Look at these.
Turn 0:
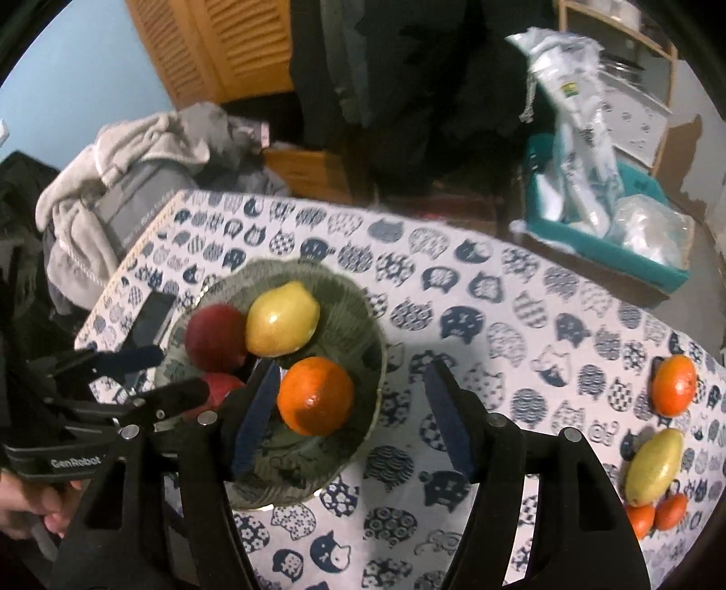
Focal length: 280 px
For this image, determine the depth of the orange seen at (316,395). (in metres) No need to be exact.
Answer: 0.20 m.
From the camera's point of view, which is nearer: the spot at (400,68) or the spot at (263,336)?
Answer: The spot at (263,336).
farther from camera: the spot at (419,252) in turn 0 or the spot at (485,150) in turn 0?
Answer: The spot at (485,150) in turn 0.
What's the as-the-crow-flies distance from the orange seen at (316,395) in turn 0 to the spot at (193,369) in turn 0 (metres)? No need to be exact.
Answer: 0.19 m.
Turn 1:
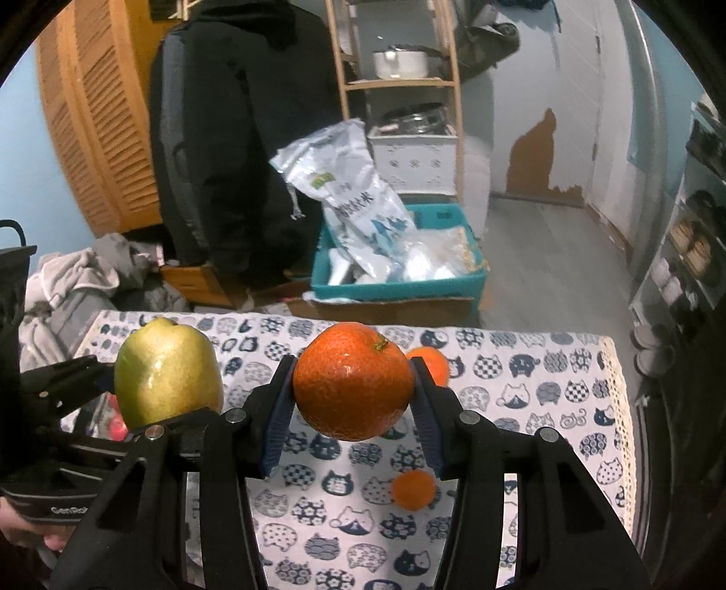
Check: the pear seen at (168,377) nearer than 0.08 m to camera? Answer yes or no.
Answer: No.
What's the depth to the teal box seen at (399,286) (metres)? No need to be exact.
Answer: 0.52 m.
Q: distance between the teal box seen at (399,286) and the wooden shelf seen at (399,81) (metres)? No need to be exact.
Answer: 0.51 m.
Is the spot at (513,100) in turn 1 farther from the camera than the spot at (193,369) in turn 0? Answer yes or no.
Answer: Yes.
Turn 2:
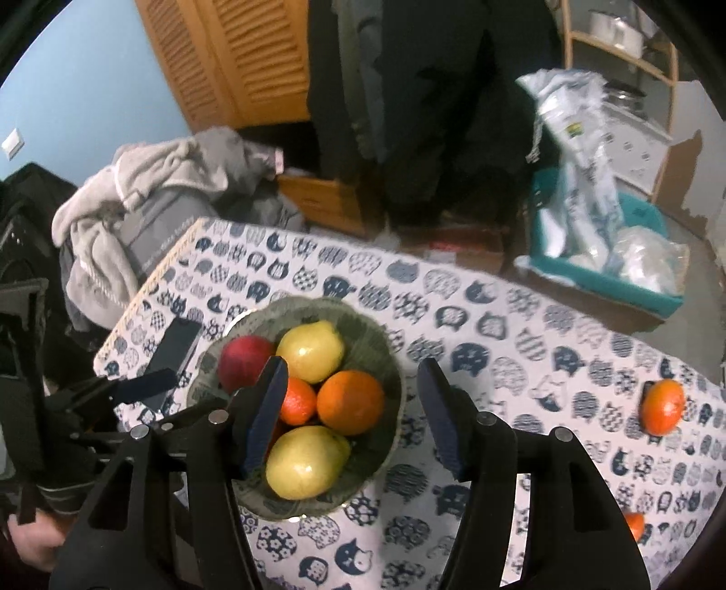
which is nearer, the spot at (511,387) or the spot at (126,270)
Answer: The spot at (511,387).
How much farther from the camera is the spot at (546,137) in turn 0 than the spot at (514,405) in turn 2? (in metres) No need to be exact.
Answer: 0.14 m.
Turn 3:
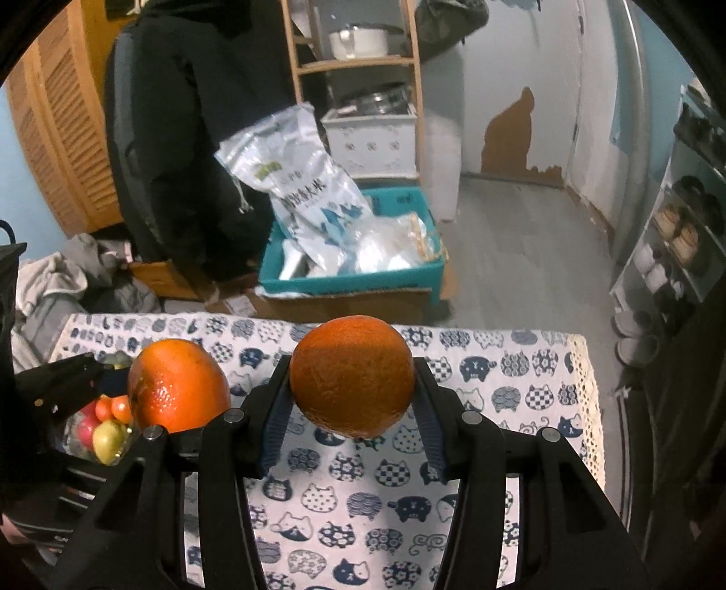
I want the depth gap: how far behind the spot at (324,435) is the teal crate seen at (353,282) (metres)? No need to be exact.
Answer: 0.19 m.
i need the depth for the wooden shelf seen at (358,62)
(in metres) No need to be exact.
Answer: 0.48 m.
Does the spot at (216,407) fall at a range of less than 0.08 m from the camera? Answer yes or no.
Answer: No.
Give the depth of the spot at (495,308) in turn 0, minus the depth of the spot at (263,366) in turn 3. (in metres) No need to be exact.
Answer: -0.15 m.
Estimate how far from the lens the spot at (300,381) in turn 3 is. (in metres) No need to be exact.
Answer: 0.10 m.
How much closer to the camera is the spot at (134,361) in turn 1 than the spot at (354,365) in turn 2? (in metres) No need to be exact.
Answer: 0.19 m.
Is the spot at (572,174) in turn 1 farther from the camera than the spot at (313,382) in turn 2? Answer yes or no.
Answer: Yes.
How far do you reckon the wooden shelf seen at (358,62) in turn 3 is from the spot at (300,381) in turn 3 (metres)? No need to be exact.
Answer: 0.69 m.
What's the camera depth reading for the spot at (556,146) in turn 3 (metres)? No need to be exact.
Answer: 1.10 m.
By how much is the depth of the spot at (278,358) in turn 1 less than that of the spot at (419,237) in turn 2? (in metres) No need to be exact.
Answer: 0.36 m.
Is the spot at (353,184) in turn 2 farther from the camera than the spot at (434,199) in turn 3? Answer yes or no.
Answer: No.
